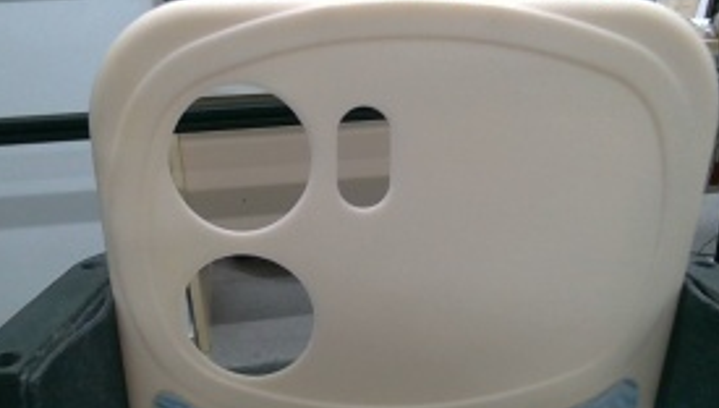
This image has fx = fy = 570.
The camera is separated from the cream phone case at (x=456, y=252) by 7 centimetres.
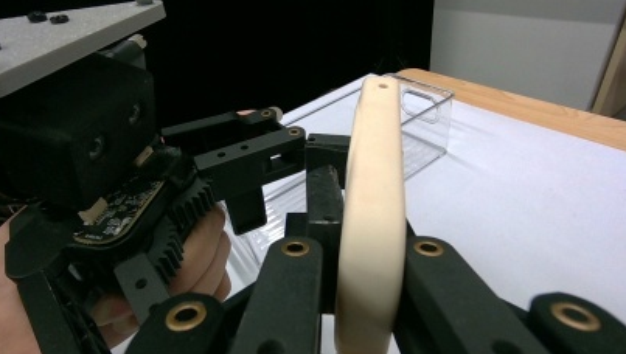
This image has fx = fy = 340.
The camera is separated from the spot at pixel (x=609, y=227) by 28 centimetres.
